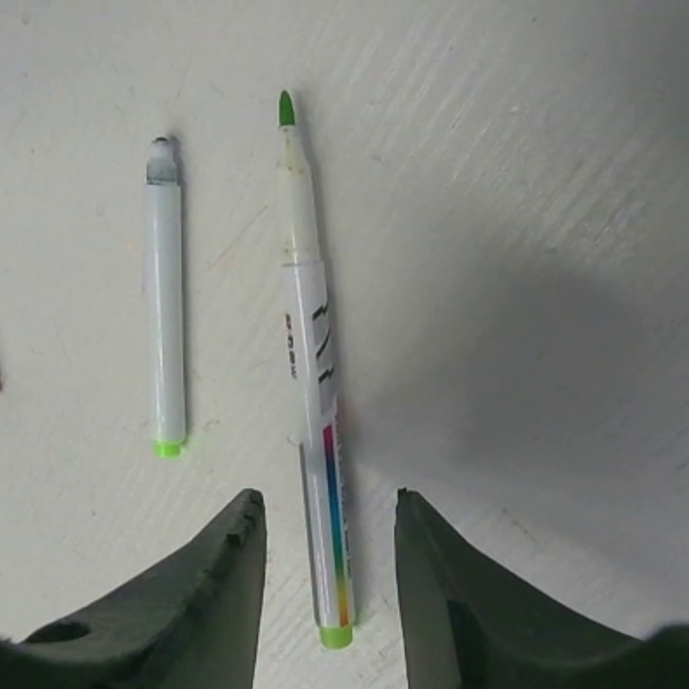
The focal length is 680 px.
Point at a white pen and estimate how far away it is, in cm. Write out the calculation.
Location: (163, 173)
Edges: (161, 138), (167, 457)
Span in pixels = √((167 - 161)² + (457 - 138)²) = 319 px
Real span ≈ 8.2 cm
Depth = focal length · real span / span in pixels = 680 · 8.2 / 319 = 17.5 cm
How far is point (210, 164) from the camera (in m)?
0.163
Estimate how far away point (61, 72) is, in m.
0.174
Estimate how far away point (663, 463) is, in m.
0.137
